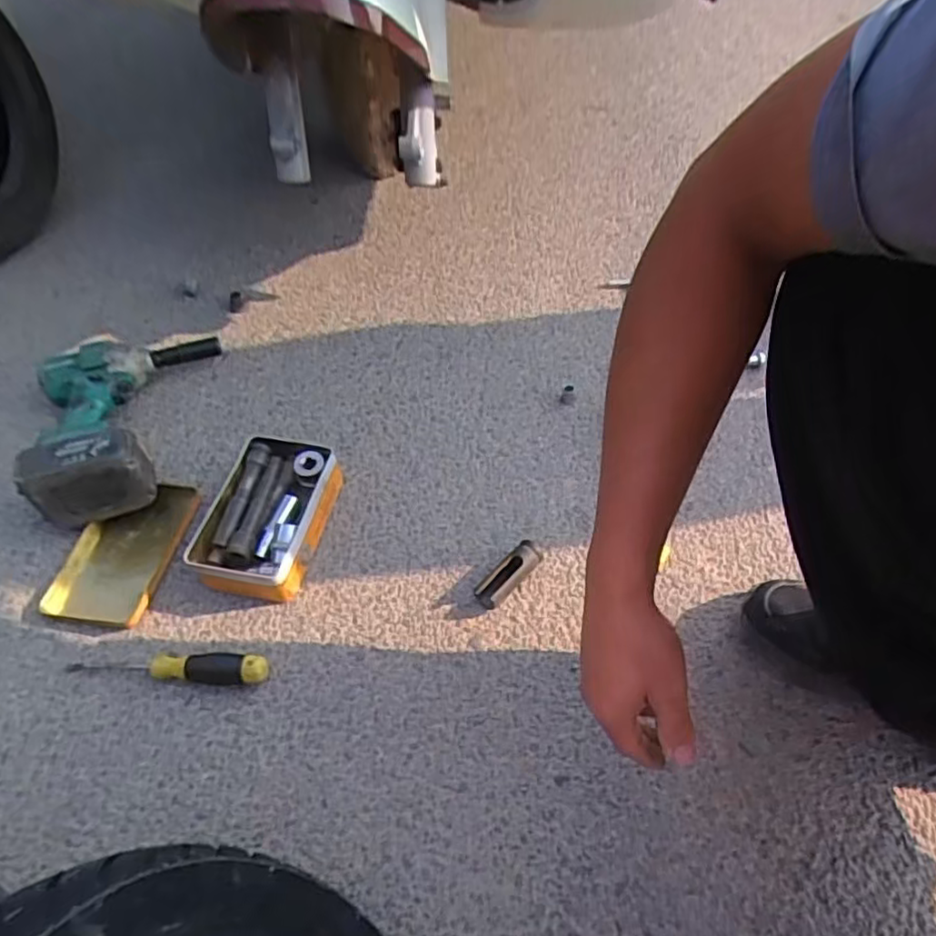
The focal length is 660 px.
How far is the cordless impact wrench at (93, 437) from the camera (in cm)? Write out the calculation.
Opposite edges: (18, 493), (218, 339)
True size across the line of sight ≈ 28.5 cm
Apparent size = √((218 − 18)² + (493 − 339)²) = 252 px
Distance = focal length × true size ÷ apparent size = 660 × 28.5 ÷ 252 = 74.6 cm
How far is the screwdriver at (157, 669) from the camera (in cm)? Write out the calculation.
Opposite edges: (65, 669), (270, 668)
True size across the line of sight ≈ 19.3 cm
Apparent size = √((270 − 65)² + (669 − 668)²) = 205 px
Distance = focal length × true size ÷ apparent size = 660 × 19.3 ÷ 205 = 62.1 cm
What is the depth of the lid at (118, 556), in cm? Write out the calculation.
Opposite edges: (164, 484), (89, 625)
True size across the line of sight ≈ 16.8 cm
Apparent size = √((164 − 89)² + (625 − 484)²) = 160 px
Distance = focal length × true size ÷ apparent size = 660 × 16.8 ÷ 160 = 69.3 cm
